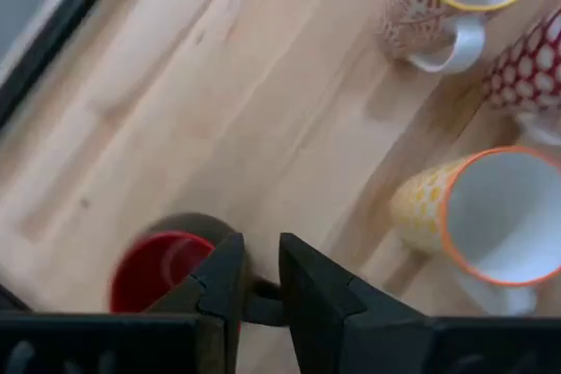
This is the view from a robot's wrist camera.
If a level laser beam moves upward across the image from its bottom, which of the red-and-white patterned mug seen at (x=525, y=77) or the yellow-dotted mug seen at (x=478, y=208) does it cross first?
the yellow-dotted mug
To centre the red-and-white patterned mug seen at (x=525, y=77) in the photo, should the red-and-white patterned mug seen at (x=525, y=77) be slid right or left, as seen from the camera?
left
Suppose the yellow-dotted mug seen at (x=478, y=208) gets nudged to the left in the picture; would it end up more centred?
yes
